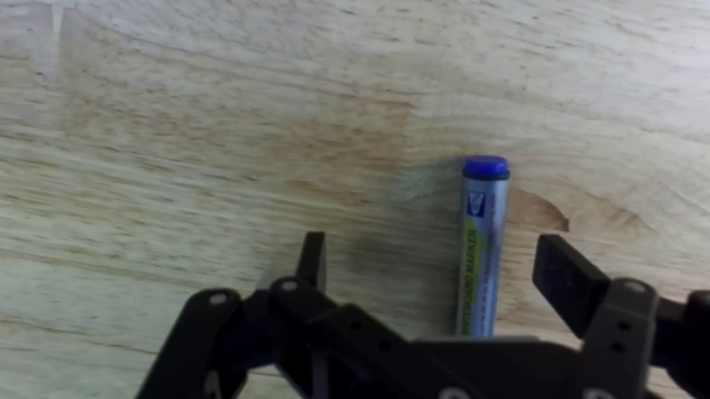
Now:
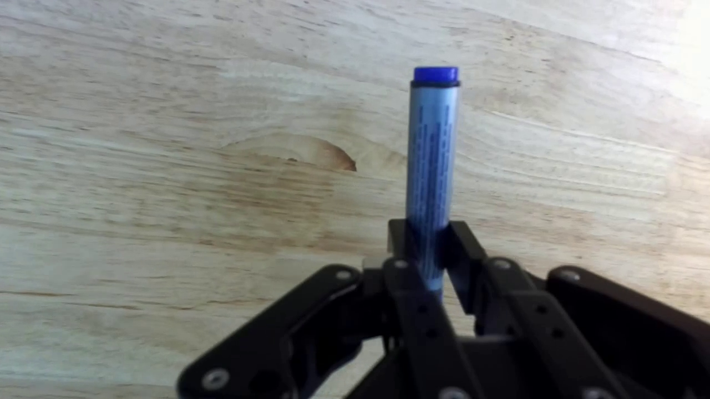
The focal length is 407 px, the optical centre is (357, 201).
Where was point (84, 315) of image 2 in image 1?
hidden
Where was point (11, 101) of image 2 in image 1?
[176, 146]
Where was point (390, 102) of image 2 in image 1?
[625, 146]
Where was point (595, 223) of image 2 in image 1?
out of view
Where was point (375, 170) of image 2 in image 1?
[593, 231]
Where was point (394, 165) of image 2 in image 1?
[619, 225]
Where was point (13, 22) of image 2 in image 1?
[182, 54]
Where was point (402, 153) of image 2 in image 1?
[633, 210]
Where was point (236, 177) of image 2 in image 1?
[419, 236]
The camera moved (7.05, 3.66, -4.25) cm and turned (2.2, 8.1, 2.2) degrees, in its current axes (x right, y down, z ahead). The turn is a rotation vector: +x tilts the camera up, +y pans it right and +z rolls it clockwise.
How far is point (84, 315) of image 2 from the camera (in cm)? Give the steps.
Match in image 1: hidden, so can't triangulate
Estimated depth ≈ 23.4 cm
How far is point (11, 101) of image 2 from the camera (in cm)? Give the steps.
Match in image 1: (176, 146)
Lens distortion: small
With the camera's turn undone = (176, 146) rotated by (-2.2, -8.1, -2.2) degrees = (101, 167)
Disparity in x = 101 − 11 = 90 px
Pixels from centre = 101 − 357 = -256 px
Depth = (focal length × move right − pixels from centre × move ahead) ÷ disparity = (407 × 7.05 − (-256) × (-4.25)) ÷ 90 = (2869.35 − 1088) ÷ 90 = 1781.35 ÷ 90 = 19.8 cm
